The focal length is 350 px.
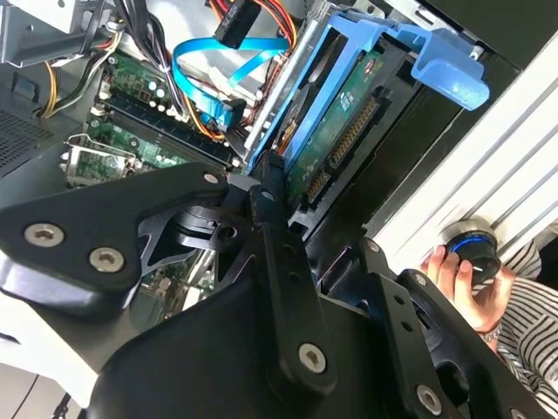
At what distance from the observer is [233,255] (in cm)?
10.8

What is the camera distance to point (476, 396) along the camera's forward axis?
83 millimetres

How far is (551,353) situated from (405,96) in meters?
0.724

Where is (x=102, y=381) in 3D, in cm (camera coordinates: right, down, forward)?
(-2.7, 2.6, 5.2)

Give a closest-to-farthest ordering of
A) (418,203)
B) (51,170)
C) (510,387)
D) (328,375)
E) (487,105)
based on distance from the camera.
(328,375) < (510,387) < (487,105) < (51,170) < (418,203)

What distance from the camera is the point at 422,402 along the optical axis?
0.065m

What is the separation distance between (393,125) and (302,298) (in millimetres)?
69

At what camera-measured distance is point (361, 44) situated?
12.5 cm

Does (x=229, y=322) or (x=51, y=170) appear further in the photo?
(x=51, y=170)

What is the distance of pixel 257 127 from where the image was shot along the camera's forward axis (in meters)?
0.227

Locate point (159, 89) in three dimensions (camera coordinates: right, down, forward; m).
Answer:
(-0.115, -0.116, 0.336)

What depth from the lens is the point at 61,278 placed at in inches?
2.35

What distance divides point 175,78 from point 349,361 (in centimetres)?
17.0

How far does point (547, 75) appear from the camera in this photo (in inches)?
13.35

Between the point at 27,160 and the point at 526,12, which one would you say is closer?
the point at 526,12

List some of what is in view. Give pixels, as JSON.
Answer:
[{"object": "blue cable", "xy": [206, 44]}]

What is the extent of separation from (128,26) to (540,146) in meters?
0.425

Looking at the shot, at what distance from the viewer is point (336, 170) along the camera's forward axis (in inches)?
4.87
